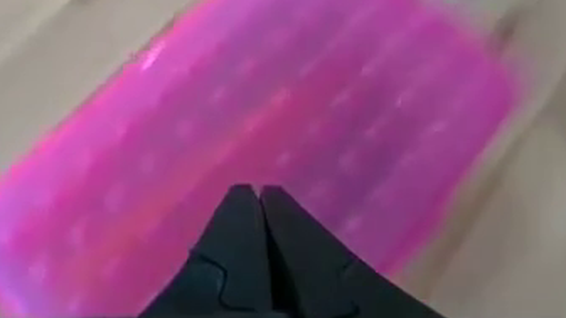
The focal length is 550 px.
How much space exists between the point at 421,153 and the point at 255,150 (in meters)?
0.068

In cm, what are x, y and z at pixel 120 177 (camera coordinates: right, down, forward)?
(-5.9, 0.7, 19.2)

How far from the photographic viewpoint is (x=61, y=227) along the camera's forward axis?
0.183 metres

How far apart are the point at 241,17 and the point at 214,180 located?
0.067 meters

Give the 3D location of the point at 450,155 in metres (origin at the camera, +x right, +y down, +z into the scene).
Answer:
(0.066, -0.002, 0.228)

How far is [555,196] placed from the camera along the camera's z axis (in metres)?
0.307

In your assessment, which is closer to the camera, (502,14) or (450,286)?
(450,286)

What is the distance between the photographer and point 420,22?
0.238 meters

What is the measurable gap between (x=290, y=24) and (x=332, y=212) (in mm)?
78

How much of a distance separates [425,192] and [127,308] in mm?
121

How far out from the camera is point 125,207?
19.0cm

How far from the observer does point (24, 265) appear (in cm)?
17.8

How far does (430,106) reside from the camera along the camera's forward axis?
0.231 metres

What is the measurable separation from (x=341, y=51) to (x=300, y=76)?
0.070 ft

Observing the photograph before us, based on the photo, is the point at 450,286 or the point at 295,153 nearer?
the point at 295,153

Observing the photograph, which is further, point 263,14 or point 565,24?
point 565,24

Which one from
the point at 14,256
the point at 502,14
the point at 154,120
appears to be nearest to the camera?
the point at 14,256

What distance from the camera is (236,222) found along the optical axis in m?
0.087

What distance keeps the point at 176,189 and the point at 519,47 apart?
229mm

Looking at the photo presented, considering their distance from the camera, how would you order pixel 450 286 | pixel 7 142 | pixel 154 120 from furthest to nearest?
1. pixel 450 286
2. pixel 7 142
3. pixel 154 120

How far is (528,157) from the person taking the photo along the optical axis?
1.013ft

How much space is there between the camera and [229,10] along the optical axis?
8.49 inches

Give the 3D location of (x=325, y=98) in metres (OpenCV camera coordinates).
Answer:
(0.016, -0.024, 0.220)
